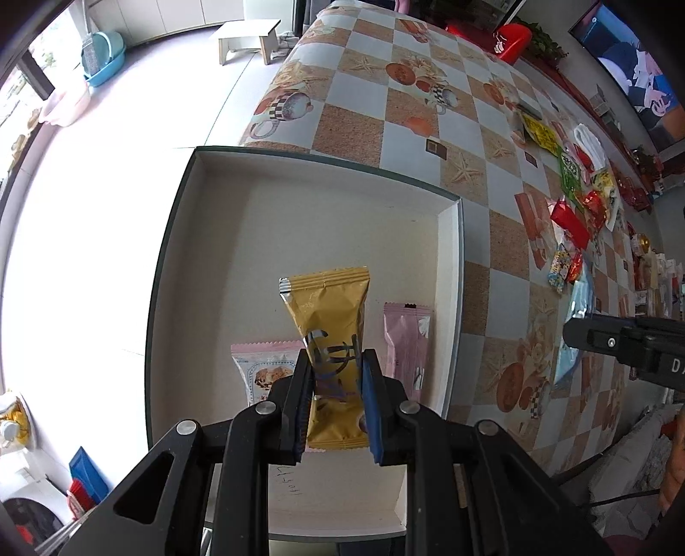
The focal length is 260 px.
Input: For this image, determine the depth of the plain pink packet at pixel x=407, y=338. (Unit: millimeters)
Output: About 191 mm
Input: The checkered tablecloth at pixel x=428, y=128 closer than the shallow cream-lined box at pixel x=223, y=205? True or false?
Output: False
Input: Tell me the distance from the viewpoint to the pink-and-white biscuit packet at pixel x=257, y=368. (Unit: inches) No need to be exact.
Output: About 6 in
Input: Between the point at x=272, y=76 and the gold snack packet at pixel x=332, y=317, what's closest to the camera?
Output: The gold snack packet at pixel x=332, y=317
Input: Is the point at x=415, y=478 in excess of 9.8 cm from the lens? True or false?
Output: False
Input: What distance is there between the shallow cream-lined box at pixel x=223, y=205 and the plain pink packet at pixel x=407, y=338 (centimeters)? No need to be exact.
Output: About 18 cm
